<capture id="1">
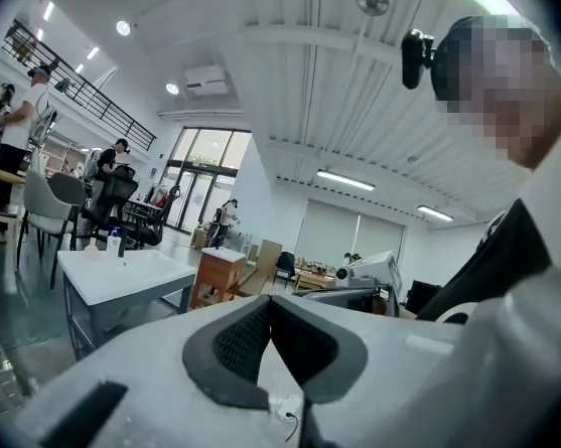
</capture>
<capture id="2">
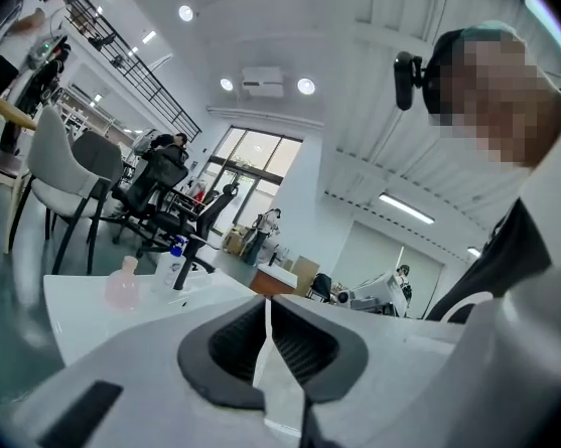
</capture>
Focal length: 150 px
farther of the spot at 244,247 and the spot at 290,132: the spot at 290,132
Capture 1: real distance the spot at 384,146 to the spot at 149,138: 8.20 m
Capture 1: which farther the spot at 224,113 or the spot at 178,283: the spot at 224,113
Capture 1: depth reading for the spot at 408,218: 4.52 m
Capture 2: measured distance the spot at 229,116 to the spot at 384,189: 6.45 m
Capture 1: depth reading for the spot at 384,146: 2.02 m
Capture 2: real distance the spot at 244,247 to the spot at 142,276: 3.46 m
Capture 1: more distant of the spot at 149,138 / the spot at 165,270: the spot at 149,138
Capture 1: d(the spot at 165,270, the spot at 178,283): 0.11 m
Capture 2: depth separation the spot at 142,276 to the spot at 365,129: 1.45 m
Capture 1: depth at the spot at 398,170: 2.46 m
